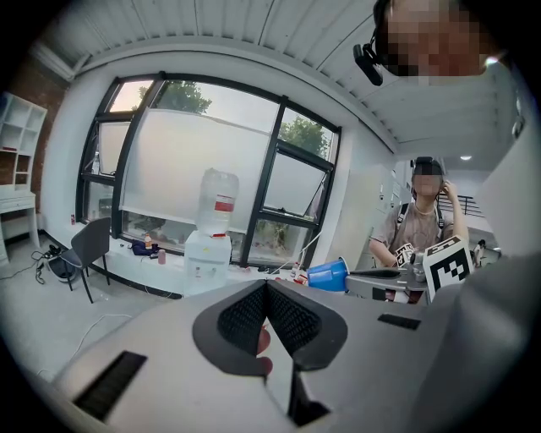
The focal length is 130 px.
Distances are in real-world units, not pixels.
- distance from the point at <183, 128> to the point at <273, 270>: 2.00 m
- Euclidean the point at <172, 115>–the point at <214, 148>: 0.68 m
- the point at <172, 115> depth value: 1.01 m
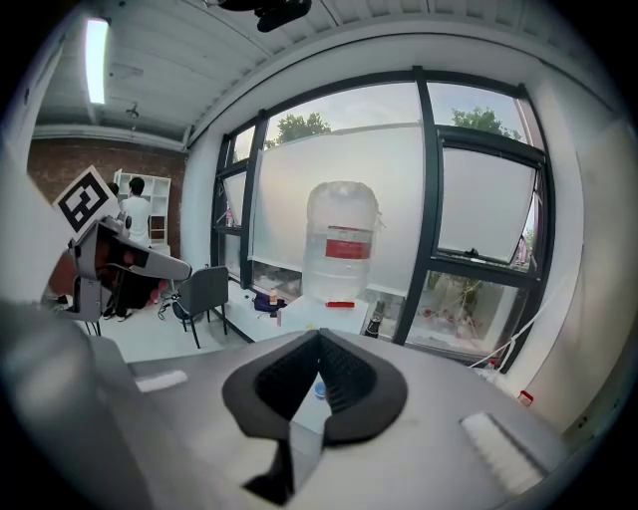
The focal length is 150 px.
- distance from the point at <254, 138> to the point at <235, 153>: 0.60 m
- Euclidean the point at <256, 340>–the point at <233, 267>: 1.17 m
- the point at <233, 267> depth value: 1.98 m
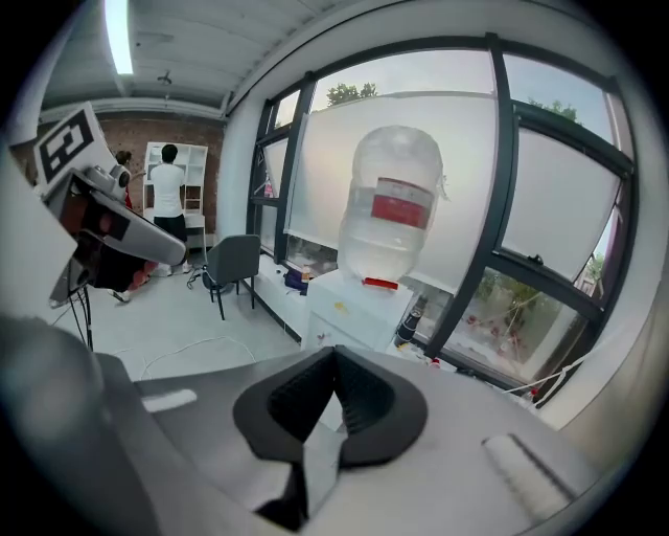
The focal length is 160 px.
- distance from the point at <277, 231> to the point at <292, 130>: 1.06 m
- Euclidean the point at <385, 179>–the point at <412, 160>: 0.08 m
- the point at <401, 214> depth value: 0.35 m
